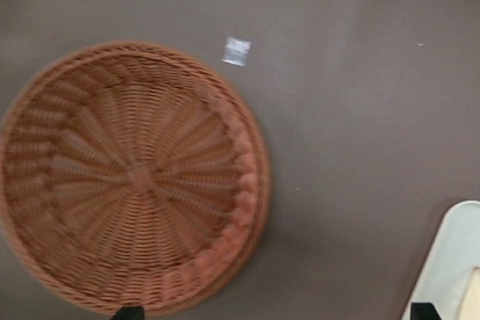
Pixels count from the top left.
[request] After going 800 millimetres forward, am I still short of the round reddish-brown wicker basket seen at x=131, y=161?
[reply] No
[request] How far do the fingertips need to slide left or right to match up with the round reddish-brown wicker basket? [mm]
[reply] The left-right offset of the round reddish-brown wicker basket with respect to the end effector is 191 millimetres to the left.
